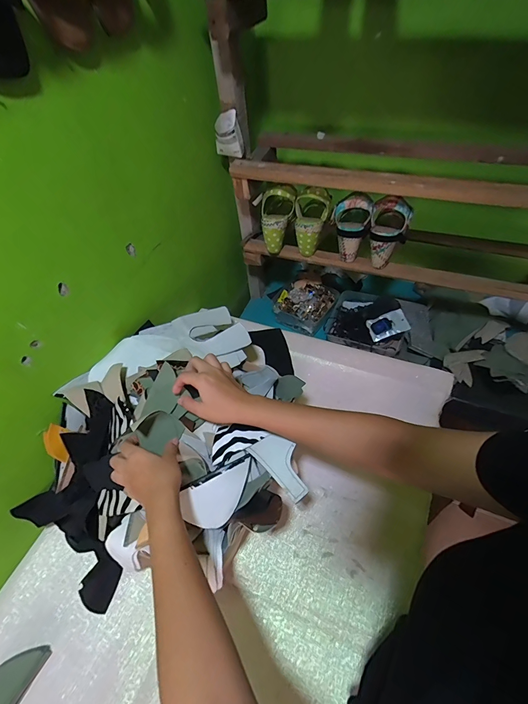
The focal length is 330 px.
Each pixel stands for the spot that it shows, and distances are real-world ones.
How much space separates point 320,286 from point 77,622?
2.984 ft

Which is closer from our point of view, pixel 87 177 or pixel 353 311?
pixel 87 177

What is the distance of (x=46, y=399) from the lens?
1.715 feet

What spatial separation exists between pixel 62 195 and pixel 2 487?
43.2 cm

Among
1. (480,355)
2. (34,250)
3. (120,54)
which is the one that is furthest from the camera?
(480,355)

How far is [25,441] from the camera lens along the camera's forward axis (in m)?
0.504

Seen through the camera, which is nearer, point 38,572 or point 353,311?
point 38,572

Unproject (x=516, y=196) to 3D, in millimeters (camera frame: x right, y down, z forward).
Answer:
(444, -272, 583)

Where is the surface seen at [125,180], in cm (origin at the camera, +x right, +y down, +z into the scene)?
(-24.3, -30.0, 58.1)

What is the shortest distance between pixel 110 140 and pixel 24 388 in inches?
16.08

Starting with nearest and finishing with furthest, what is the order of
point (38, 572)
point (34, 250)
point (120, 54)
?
1. point (34, 250)
2. point (120, 54)
3. point (38, 572)

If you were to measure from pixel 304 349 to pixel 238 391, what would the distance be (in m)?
0.330

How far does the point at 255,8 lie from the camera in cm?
63.0

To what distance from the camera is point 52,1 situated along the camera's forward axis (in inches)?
14.34

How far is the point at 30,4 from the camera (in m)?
0.360

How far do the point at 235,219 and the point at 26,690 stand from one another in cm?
100.3

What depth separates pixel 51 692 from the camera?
1.479ft

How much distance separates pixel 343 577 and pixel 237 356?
1.313 feet

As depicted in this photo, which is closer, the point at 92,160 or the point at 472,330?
the point at 92,160

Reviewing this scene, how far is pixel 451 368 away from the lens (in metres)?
0.846

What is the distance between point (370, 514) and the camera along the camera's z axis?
0.561 metres

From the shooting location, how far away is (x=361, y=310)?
0.961 m

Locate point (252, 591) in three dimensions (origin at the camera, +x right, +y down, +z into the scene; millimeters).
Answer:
(-18, 367, 509)
